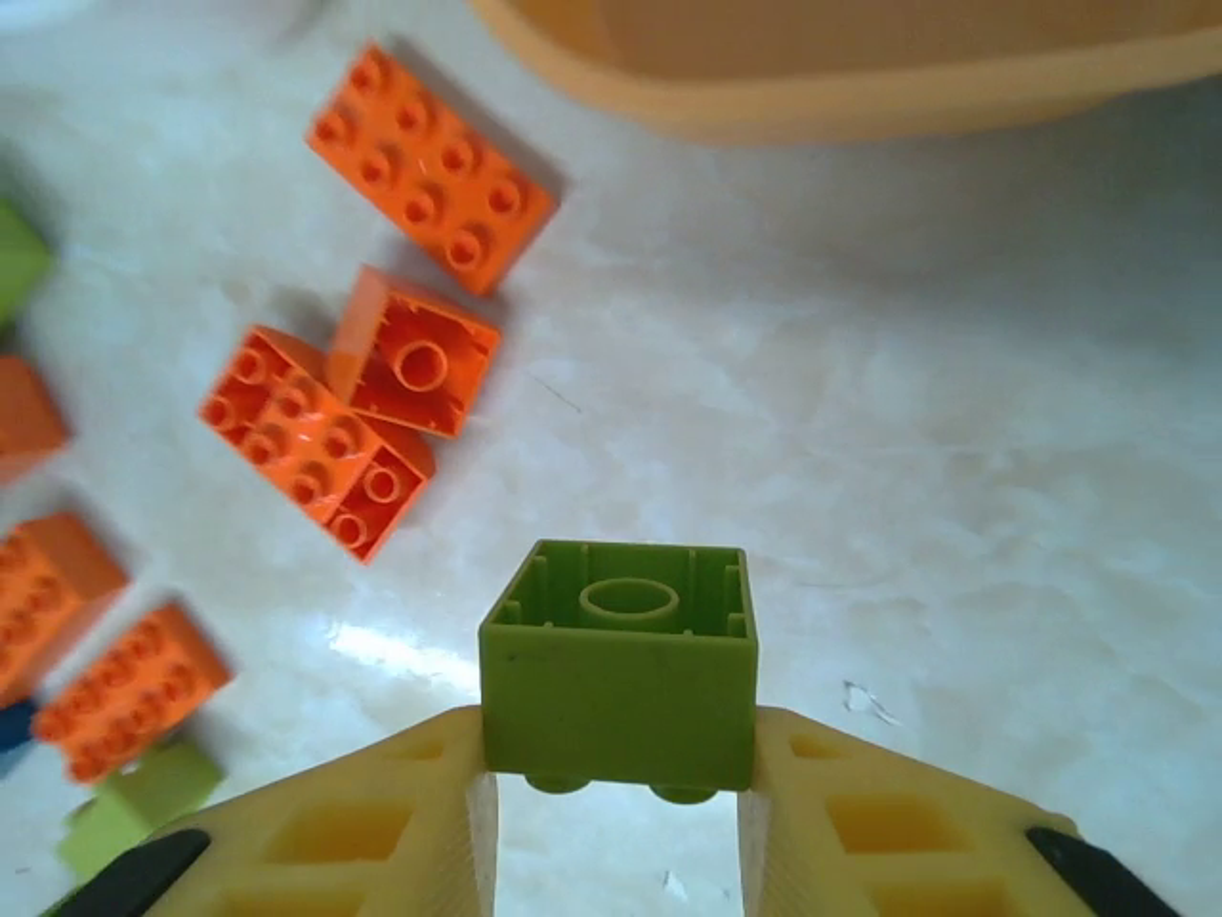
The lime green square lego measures 31 mm across.
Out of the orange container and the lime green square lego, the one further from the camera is the orange container.
